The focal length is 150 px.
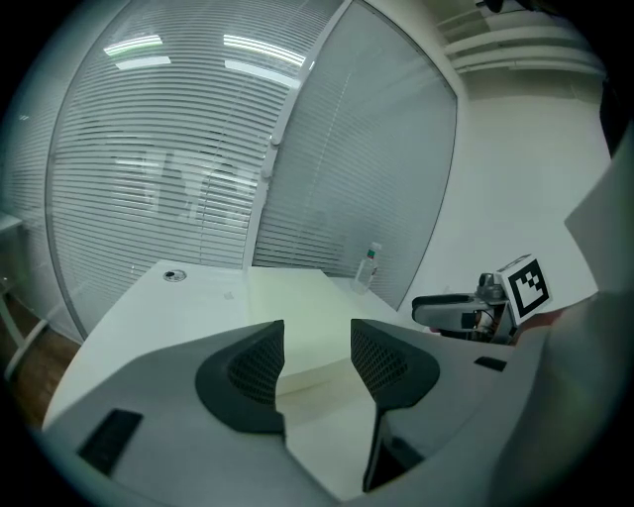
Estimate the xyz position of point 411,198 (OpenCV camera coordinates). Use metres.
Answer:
(0.538, -0.298, 0.752)

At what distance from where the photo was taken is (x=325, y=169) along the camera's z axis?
522mm

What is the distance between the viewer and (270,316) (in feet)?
0.851

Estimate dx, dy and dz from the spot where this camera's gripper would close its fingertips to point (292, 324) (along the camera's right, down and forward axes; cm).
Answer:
(-5.4, 8.3, 14.7)

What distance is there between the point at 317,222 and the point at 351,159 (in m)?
0.292

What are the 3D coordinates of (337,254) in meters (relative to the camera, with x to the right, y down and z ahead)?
(0.089, 0.021, 0.675)

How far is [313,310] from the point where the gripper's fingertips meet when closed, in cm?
21.7

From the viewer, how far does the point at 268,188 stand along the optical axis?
18.52 inches

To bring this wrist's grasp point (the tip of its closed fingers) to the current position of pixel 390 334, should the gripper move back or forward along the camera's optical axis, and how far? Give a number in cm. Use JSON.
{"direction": "back", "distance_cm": 4.4}

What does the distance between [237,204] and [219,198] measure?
0.202 ft

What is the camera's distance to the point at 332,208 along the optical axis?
588 millimetres

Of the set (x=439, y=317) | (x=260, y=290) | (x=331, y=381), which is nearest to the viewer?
(x=439, y=317)

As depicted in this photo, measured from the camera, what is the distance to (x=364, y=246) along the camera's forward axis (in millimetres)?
719

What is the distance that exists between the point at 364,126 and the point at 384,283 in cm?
86.6

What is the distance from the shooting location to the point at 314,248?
2.027 feet

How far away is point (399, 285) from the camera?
98.5 centimetres

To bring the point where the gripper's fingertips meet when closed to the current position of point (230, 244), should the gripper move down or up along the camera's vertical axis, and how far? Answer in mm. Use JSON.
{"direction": "up", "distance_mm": 76}

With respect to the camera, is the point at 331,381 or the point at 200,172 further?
the point at 200,172

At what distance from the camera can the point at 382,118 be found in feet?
1.714

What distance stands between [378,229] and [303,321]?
61.5cm

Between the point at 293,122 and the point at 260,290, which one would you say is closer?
the point at 260,290

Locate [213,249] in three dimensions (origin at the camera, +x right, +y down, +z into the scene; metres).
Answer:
(-0.362, -0.005, 0.461)

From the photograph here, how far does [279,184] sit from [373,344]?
519 millimetres

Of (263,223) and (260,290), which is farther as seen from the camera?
(263,223)

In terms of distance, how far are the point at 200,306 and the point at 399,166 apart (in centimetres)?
95.9

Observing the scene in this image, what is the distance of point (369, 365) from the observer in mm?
70

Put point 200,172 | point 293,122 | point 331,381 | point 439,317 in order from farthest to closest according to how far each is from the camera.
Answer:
1. point 293,122
2. point 200,172
3. point 331,381
4. point 439,317
